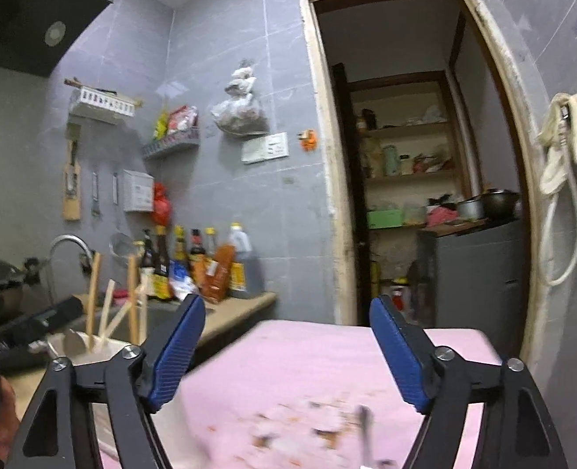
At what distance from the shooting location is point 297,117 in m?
0.863

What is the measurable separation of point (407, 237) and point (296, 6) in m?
1.719

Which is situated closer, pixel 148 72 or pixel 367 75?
pixel 148 72

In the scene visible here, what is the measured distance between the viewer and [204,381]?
0.361 metres

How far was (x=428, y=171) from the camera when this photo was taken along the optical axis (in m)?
1.817

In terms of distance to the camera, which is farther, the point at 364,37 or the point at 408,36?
the point at 364,37

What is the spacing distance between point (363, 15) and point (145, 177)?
162.8cm

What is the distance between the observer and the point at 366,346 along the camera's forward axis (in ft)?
1.414

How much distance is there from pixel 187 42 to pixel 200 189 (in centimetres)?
79.8

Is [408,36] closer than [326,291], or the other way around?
[326,291]

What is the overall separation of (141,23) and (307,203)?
4.071 feet

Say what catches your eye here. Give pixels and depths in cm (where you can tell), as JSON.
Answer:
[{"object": "metal utensil", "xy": [366, 456]}, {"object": "pink cloth", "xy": [309, 372], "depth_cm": 37.6}]

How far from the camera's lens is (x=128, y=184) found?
90.1 cm

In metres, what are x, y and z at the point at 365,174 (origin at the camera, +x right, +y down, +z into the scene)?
(0.594, -0.457, 2.000)

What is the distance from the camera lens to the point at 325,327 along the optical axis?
539 mm

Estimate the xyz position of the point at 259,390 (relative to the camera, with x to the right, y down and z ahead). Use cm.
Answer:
(-4.1, 22.2, 33.9)

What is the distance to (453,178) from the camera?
5.853 ft

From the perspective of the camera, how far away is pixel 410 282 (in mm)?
1662
